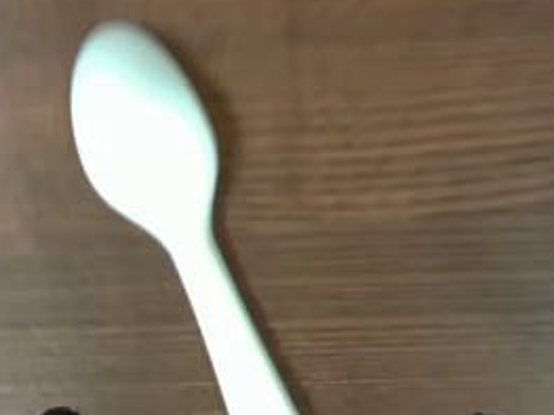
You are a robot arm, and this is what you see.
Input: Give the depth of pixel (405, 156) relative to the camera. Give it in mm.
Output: ~173mm
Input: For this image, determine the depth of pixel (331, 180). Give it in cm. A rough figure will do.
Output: ~18cm
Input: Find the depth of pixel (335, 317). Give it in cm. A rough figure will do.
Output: ~18cm
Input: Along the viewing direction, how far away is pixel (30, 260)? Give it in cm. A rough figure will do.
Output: ~19cm
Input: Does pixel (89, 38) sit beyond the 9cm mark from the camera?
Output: yes
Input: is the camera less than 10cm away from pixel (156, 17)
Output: no
